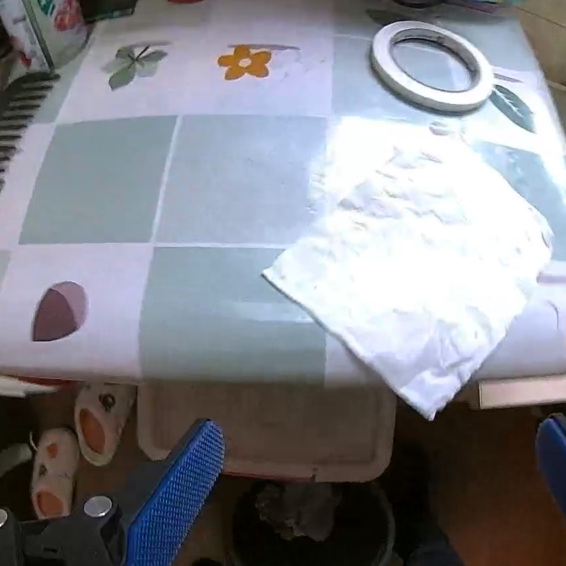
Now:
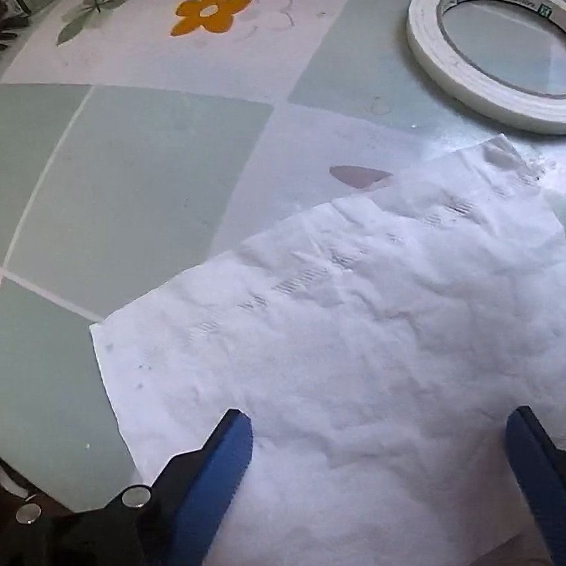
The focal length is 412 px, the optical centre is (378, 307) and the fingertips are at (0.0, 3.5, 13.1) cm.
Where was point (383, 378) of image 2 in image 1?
[436, 243]
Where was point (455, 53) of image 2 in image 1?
[407, 76]
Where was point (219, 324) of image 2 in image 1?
[347, 242]
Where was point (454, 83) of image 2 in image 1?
[413, 93]
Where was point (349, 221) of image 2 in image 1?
[387, 176]
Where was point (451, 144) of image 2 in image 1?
[419, 126]
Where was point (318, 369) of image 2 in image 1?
[405, 247]
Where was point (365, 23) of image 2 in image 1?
[350, 64]
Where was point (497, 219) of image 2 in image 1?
[452, 161]
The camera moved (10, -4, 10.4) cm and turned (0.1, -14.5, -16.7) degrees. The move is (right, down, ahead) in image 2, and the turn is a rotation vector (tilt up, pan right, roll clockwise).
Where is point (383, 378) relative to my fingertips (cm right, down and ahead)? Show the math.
Match in image 1: (436, 243)
Lens distortion: small
Without the rotation = (436, 243) rotated by (-0.1, 14.5, 16.7) degrees = (565, 276)
Parallax in x = 565 - 383 = 182 px
Pixels from centre = 565 - 378 = 187 px
Depth = (focal length * move right - pixels from centre * move ahead) / parallax = (412 * 10 - 187 * 10.4) / 182 = (4120 - 1944.8) / 182 = 2175.2 / 182 = 12.0 cm
Right of the camera = (x - centre x) * depth / focal length = (383 - 378) * 12.0 / 412 = 0.1 cm
Down from the camera = (y - centre y) * depth / focal length = (378 - 307) * 12.0 / 412 = 2.1 cm
Offset = (right, down, depth) - fingertips = (0.1, 2.1, 12.0) - (0.0, 3.5, 13.1) = (0.1, -1.4, -1.1) cm
Between the fingers? maybe
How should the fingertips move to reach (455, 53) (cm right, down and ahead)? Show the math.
Match in image 1: (407, 76)
Lens distortion: too large to triangulate
Depth by eye ~ 13.6 cm
Right of the camera ~ 3.0 cm
Down from the camera ~ -9.9 cm
Offset = (right, down, depth) - fingertips = (3.0, -9.9, 13.6) - (0.0, 3.5, 13.1) = (3.0, -13.4, 0.5) cm
Between the fingers? no
